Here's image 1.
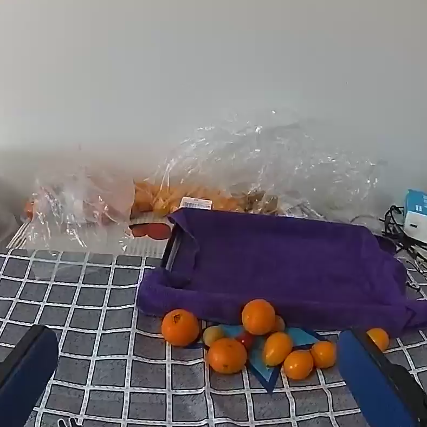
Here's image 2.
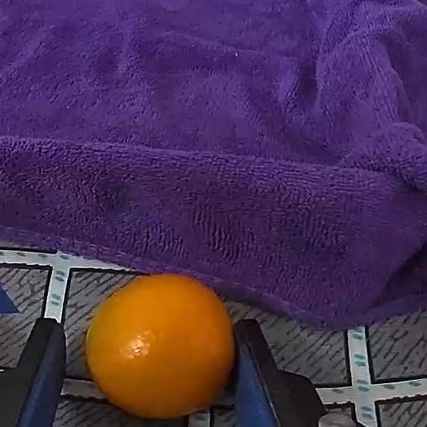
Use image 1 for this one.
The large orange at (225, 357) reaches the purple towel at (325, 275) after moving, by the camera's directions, 16.0 cm to the right, 6.2 cm up and 14.3 cm forward.
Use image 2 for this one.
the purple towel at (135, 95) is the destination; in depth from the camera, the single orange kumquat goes farther
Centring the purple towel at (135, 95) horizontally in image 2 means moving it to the right.
